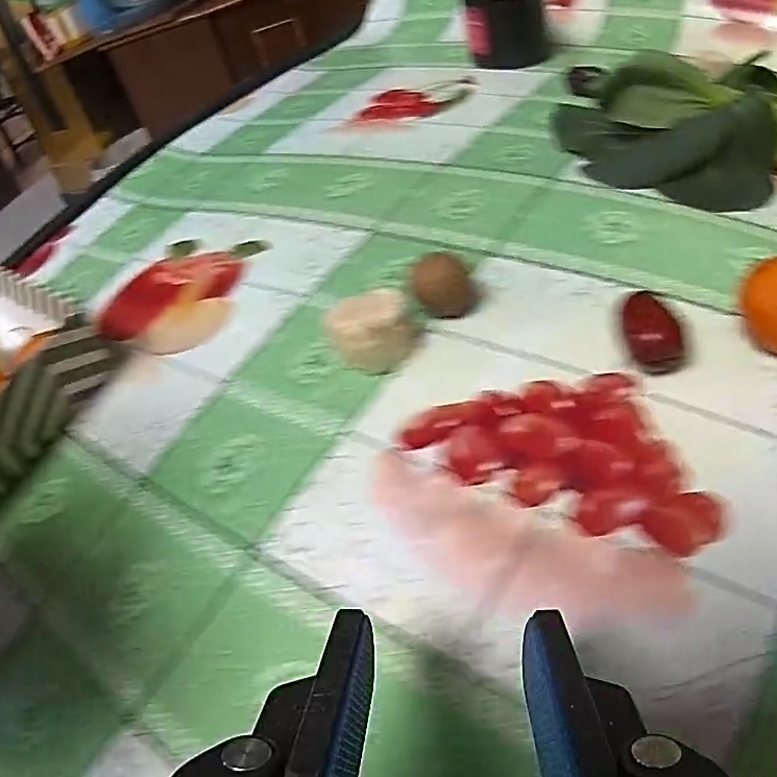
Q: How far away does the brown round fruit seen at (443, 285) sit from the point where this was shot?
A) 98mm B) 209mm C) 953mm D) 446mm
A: B
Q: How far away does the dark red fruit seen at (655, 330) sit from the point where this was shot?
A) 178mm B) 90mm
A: A
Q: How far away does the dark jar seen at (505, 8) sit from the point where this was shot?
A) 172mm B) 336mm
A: B
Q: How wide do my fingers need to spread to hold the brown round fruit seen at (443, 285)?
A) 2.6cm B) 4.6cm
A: A
